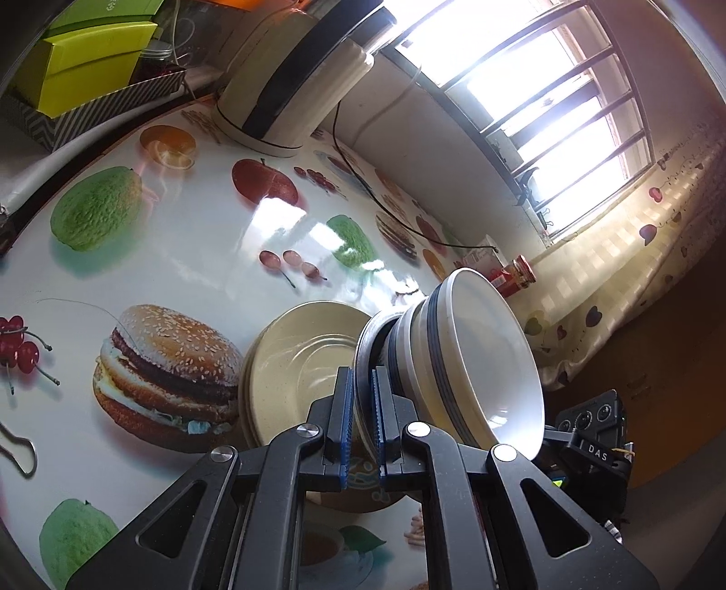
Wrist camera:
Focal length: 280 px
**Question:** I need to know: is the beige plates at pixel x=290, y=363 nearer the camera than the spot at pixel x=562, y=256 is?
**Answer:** Yes

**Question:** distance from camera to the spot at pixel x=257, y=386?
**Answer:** ~13.6 centimeters

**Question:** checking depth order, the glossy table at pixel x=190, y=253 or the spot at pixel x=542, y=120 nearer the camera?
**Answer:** The glossy table at pixel x=190, y=253

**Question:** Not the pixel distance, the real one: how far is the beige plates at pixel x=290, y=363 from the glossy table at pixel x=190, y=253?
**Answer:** ~10.9 centimeters

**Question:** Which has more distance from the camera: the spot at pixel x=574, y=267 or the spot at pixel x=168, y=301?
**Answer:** The spot at pixel x=574, y=267

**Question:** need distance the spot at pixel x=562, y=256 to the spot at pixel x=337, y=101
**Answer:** ~66.7 centimeters

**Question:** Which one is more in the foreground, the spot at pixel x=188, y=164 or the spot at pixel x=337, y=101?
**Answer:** The spot at pixel x=188, y=164

